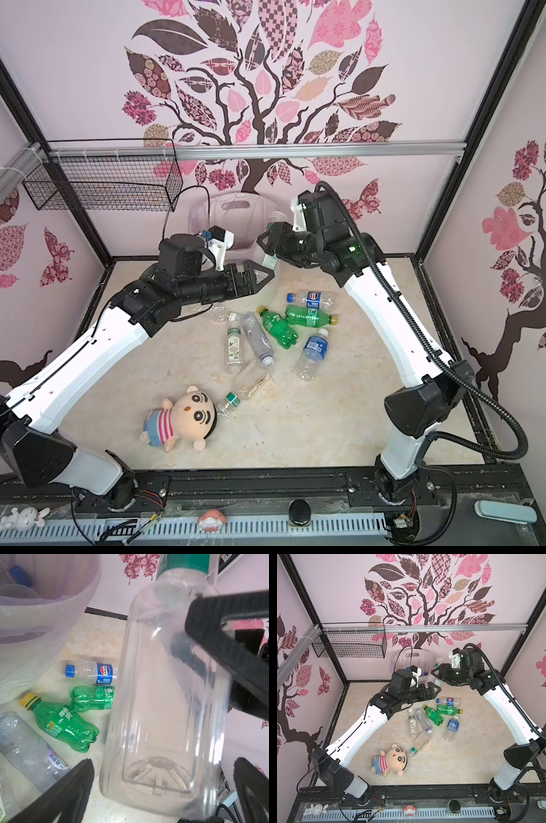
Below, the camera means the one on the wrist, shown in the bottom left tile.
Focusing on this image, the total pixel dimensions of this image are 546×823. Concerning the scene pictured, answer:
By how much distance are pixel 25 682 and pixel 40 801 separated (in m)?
0.166

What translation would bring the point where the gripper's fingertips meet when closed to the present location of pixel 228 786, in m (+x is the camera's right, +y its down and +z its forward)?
(0.426, 0.385, 0.561)

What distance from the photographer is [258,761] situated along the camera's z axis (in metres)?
0.541

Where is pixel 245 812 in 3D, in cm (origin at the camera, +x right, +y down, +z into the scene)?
(6.0, 6.3, 7.4)

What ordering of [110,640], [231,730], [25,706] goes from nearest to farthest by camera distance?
1. [25,706]
2. [110,640]
3. [231,730]

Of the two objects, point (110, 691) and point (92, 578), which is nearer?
point (92, 578)

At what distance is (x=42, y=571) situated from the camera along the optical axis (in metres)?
0.301

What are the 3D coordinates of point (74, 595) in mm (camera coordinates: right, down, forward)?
(-57, -85, 156)

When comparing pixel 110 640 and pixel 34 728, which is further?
pixel 110 640

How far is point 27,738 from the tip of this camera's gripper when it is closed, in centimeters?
30.8

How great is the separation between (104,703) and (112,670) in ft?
0.308

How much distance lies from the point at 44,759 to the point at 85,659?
0.261 m

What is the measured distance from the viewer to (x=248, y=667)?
0.175ft

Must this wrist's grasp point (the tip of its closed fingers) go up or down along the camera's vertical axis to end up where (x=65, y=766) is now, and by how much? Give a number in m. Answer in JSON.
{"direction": "down", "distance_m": 0.095}

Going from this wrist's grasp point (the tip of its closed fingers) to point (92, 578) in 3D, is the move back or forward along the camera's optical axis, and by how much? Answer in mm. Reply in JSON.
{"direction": "forward", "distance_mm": 93}

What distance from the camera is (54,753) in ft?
1.087

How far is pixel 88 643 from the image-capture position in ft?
1.666

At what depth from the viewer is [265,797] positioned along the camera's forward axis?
2.26 inches

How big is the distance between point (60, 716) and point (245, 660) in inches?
13.94

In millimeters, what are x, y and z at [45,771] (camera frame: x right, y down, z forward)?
(-156, 140, 314)

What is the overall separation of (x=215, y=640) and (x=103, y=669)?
398 millimetres

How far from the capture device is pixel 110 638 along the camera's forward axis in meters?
0.566

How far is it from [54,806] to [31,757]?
0.286 meters

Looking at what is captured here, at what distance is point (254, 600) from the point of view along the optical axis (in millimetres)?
53

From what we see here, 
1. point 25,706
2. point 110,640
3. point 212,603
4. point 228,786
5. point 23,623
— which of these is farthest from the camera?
point 228,786

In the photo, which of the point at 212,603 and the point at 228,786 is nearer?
the point at 212,603

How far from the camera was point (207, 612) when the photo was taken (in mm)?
58
